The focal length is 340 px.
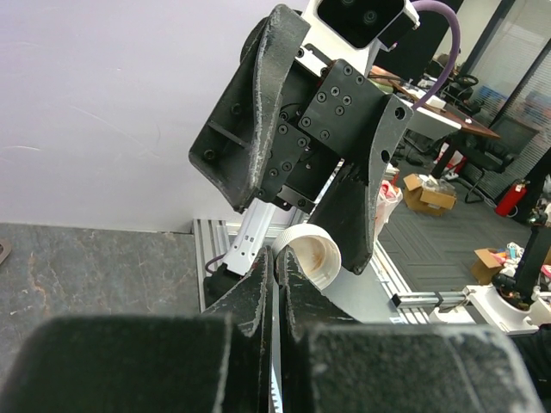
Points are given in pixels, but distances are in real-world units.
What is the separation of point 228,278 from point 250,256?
0.054 meters

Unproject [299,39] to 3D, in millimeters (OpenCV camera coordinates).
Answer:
(10, -92, 183)

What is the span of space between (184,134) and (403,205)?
2614mm

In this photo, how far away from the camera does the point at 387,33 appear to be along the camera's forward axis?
0.709 feet

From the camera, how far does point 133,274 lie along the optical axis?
0.725 metres

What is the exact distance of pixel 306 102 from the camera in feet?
0.716

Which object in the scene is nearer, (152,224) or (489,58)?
(152,224)

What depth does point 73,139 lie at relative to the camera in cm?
70.8

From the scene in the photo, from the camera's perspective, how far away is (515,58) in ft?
11.801

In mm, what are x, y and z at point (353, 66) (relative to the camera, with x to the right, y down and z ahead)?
(49, -95, 225)

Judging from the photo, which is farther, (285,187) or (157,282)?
(157,282)

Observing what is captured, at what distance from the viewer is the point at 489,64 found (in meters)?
3.848

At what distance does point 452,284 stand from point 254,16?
2223mm

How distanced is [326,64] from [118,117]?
0.620 metres

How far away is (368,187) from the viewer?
181 mm

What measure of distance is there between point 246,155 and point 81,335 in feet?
0.417

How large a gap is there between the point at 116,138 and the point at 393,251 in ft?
6.790

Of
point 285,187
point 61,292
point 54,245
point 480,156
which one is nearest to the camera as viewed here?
point 285,187

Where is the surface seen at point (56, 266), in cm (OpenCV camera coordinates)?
(-45.9, 12.0, 68.4)

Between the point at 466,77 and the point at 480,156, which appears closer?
the point at 480,156

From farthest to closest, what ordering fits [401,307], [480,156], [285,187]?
[480,156] → [401,307] → [285,187]

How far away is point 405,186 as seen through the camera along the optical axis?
3.206 metres

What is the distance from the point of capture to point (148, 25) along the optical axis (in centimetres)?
61.9
